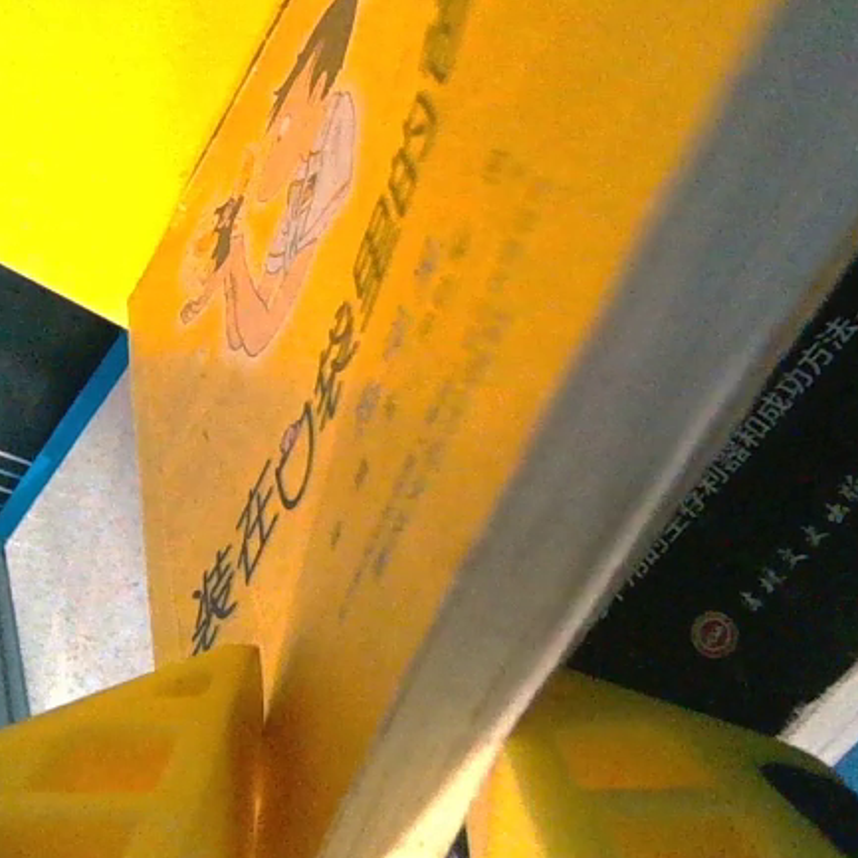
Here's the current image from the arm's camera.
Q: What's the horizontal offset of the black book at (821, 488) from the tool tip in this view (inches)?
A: 2.4 inches to the right to line up with the black book at (821, 488).
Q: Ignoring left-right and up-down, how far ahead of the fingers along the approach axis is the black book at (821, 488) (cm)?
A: Around 1.8 centimetres forward.
